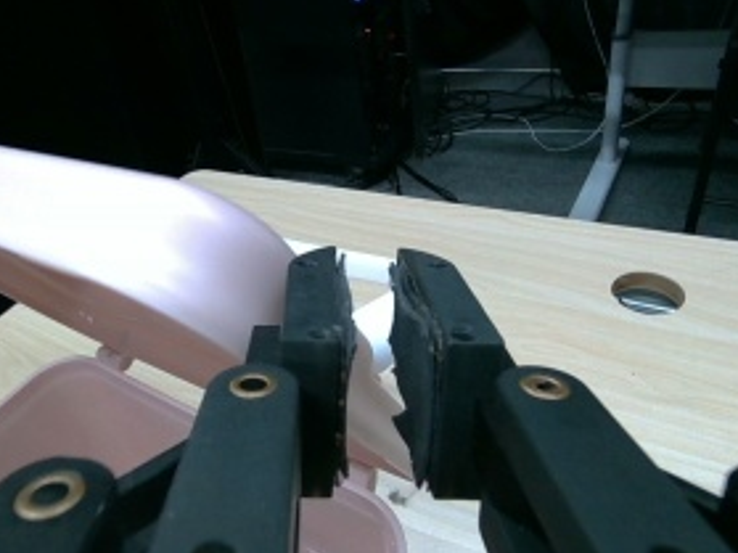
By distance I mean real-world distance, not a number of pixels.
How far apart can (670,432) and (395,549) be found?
0.24 meters

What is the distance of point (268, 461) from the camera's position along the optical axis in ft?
0.19

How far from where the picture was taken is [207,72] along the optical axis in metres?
1.52

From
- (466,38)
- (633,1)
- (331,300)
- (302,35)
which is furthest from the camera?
(466,38)

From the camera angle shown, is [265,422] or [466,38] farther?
[466,38]

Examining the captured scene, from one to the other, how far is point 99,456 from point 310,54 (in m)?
1.52

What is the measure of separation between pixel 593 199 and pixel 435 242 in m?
1.16

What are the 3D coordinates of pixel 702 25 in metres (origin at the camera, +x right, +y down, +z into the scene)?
(0.961, -0.731, 1.730)

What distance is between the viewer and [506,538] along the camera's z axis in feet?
0.24

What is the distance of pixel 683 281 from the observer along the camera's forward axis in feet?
1.50

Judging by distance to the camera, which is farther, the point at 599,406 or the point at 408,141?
the point at 408,141

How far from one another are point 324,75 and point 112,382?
154.2 cm

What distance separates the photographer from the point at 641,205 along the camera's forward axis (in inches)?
61.58

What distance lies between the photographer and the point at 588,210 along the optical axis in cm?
153.7

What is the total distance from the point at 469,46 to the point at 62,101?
1.51 m

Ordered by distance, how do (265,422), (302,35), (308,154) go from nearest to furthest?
1. (265,422)
2. (302,35)
3. (308,154)

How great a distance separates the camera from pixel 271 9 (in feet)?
5.16

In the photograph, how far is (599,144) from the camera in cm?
182.6

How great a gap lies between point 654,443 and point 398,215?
311mm

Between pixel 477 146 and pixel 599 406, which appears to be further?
pixel 477 146

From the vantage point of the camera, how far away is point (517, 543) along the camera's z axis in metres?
0.07

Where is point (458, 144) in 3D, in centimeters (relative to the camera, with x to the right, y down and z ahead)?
(29.9, -44.9, 196.6)

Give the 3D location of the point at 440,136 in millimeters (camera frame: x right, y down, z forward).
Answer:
(242, -487, 2004)
